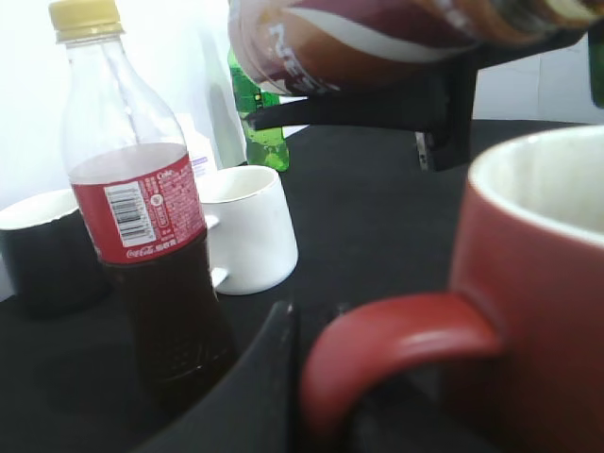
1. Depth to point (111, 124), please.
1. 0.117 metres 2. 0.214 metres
2
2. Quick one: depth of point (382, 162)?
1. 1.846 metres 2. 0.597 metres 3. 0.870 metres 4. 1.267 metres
2
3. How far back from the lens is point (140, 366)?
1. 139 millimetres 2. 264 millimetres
2
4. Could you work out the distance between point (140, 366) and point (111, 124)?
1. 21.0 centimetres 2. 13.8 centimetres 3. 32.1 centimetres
2
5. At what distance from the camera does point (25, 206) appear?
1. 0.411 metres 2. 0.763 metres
1
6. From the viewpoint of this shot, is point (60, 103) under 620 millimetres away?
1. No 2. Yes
2
